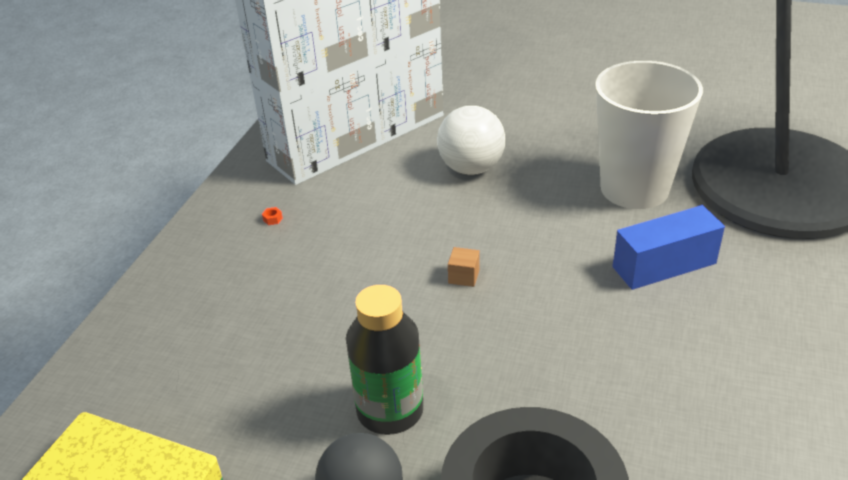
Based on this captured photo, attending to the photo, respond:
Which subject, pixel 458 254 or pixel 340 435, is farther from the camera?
pixel 458 254

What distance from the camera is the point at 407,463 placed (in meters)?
0.60

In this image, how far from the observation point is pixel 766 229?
0.77 metres

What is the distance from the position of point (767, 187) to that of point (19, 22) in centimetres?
253.2

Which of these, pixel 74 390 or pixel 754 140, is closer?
pixel 74 390

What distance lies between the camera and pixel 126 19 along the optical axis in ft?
8.76

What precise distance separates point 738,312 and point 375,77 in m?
0.41

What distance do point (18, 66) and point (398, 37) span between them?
198.2cm

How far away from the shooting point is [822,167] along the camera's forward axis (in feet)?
2.68

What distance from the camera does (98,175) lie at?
2.02 metres

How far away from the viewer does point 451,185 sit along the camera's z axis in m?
0.85

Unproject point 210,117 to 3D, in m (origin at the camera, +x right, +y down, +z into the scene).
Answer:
(-0.541, -0.310, 2.201)

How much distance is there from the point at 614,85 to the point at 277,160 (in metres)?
0.34

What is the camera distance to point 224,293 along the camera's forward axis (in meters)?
0.74

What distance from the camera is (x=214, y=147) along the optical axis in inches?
82.40

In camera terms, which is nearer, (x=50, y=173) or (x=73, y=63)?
(x=50, y=173)

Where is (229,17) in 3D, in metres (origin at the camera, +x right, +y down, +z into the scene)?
(-0.592, -0.678, 2.647)

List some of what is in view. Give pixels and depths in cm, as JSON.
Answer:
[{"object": "cup", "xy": [643, 136], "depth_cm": 74.7}, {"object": "nut", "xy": [272, 216], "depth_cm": 81.2}]
